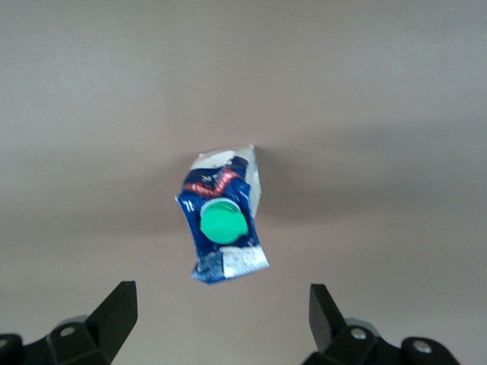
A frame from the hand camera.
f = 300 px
- sideways move to the green-capped milk located at (222, 223): Left by 0.6 cm
- fingertip plane to the green-capped milk located at (222, 223): 5.9 cm
- EE vertical move in image to aim at the green-capped milk located at (222, 223): Up
